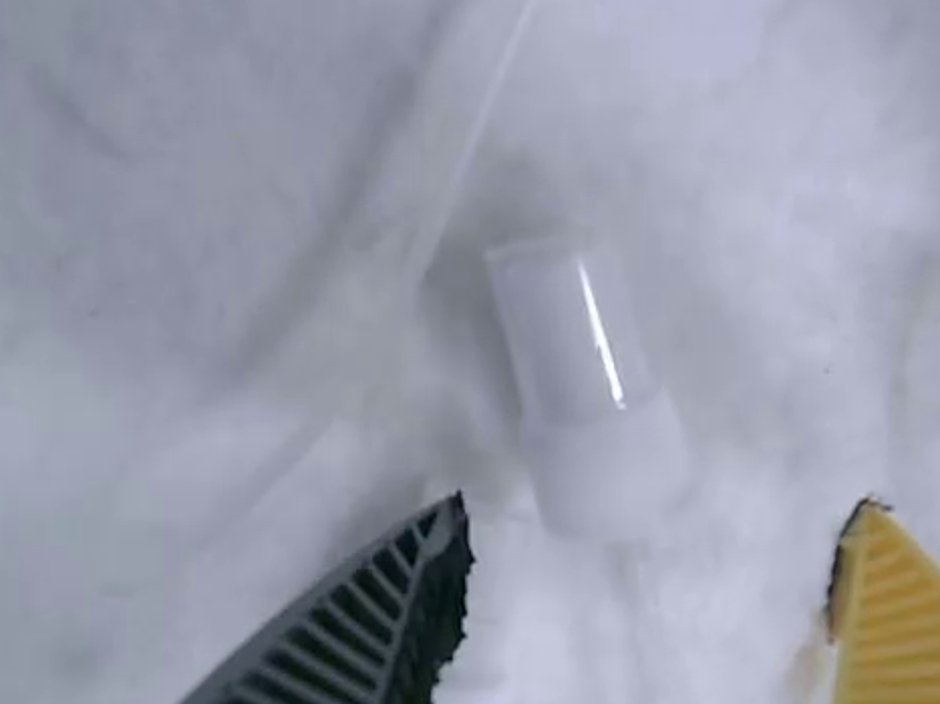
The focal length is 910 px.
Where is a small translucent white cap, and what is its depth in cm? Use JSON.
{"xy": [606, 453], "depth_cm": 14.1}
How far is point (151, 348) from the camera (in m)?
0.131
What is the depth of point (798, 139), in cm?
13.6
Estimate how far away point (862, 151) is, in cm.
13.8
